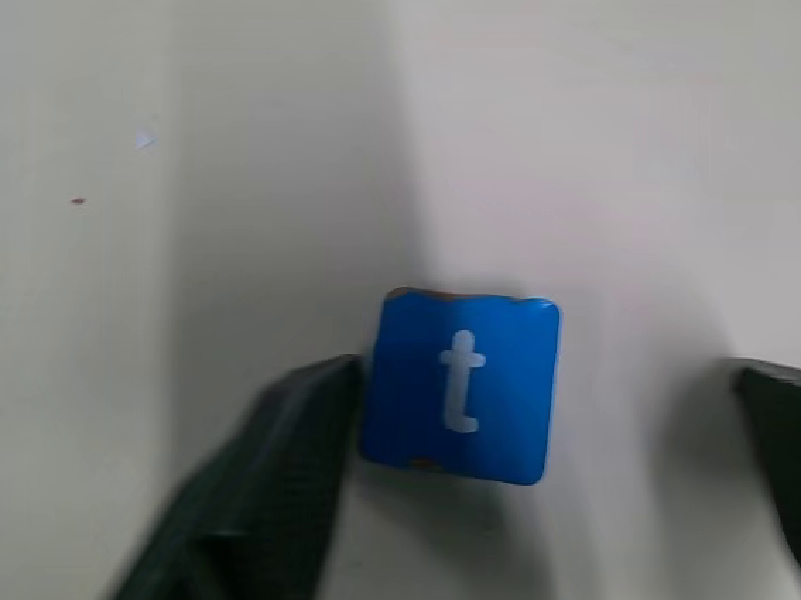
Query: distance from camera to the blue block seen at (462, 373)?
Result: 9.1 centimeters
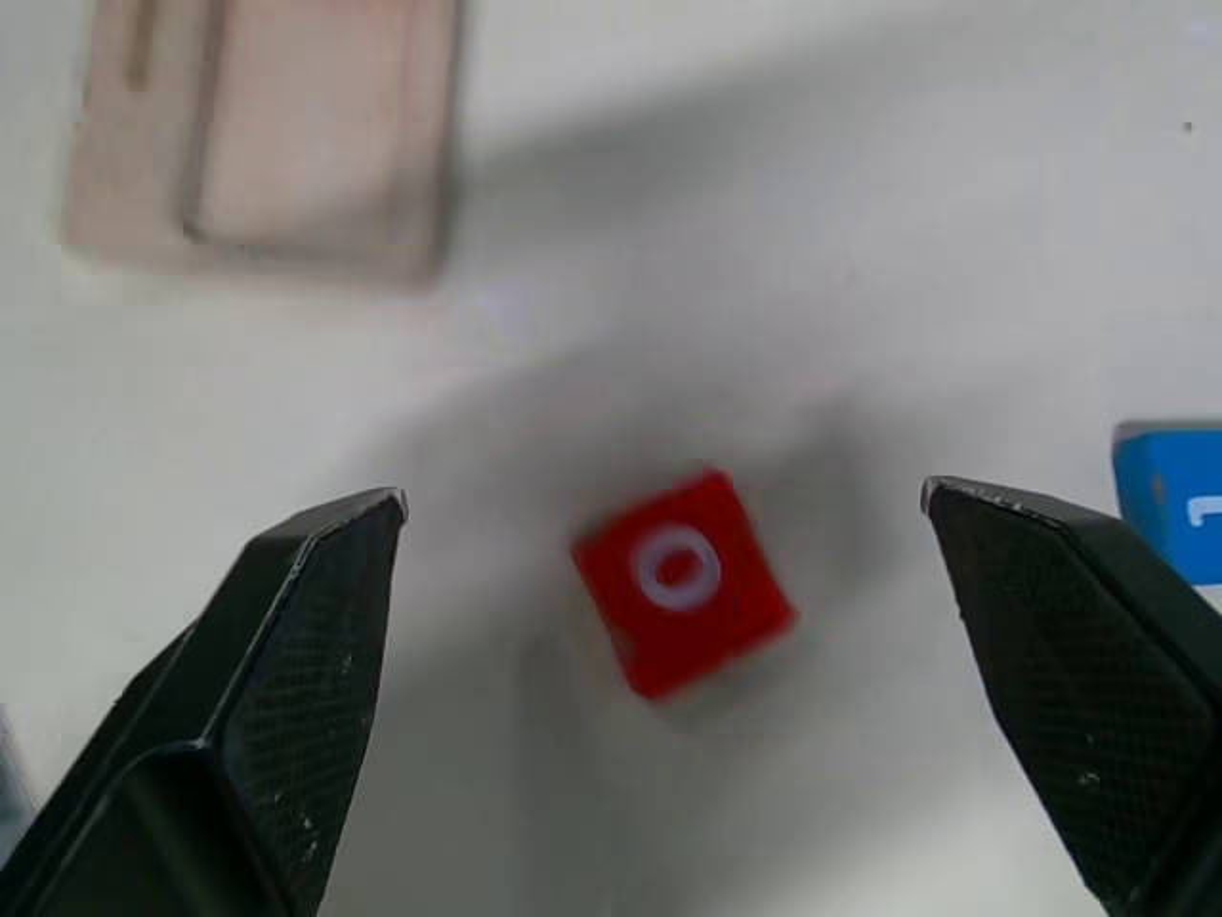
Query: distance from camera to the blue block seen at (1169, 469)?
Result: 14.8 centimeters
